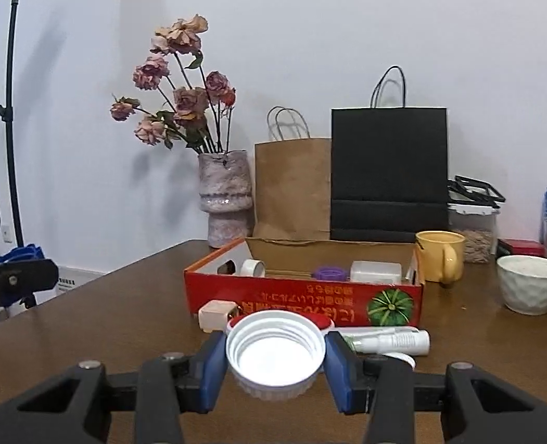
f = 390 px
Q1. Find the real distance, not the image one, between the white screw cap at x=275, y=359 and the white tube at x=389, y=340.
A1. approx. 316 mm

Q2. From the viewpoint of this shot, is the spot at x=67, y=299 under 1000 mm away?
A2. yes

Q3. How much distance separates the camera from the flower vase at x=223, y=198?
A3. approx. 927 mm

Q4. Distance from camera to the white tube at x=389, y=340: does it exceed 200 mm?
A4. yes

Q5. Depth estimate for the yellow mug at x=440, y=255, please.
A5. approx. 632 mm

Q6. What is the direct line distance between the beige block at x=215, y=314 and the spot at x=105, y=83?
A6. approx. 1021 mm

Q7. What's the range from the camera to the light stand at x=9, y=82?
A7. approx. 891 mm

